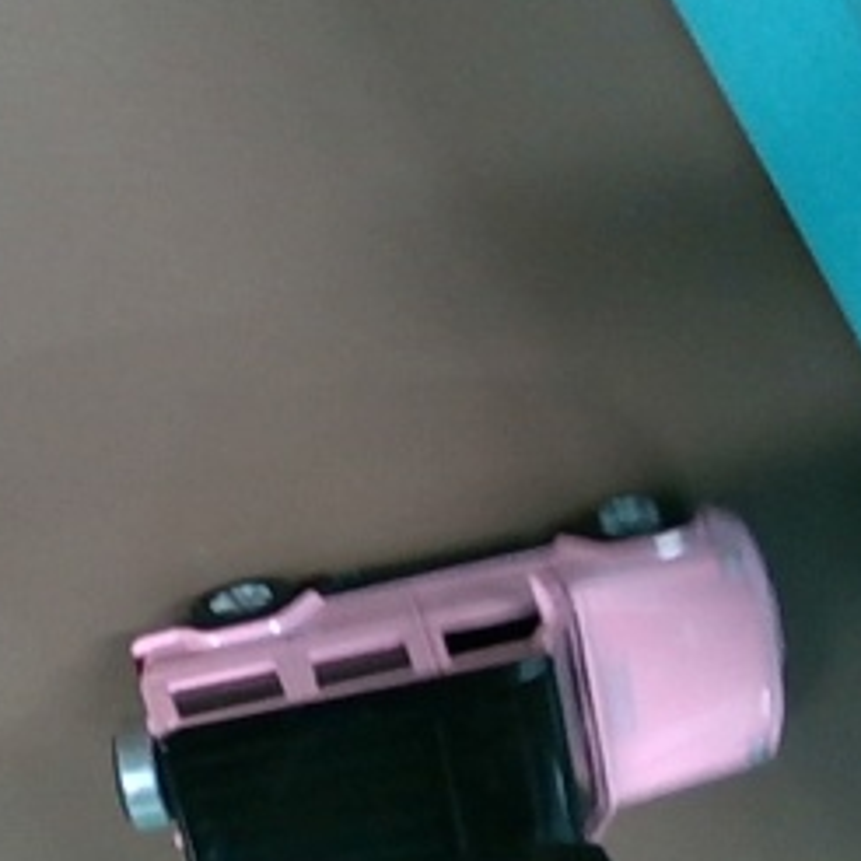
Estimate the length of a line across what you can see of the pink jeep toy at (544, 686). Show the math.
Actual size ≈ 12.7 cm
Endpoints: (122, 783), (777, 634)
Apparent size = √((777 - 122)² + (783 - 634)²) = 672 px
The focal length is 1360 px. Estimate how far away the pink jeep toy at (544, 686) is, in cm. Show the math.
Depth = focal length × actual size / apparent size = 1360 × 12.7 / 672 = 25.7 cm
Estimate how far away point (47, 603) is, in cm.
27.8
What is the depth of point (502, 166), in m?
0.262
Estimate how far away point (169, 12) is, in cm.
25.5
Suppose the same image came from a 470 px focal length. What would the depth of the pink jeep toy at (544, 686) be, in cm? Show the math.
Depth = focal length × actual size / apparent size = 470 × 12.7 / 672 = 8.9 cm
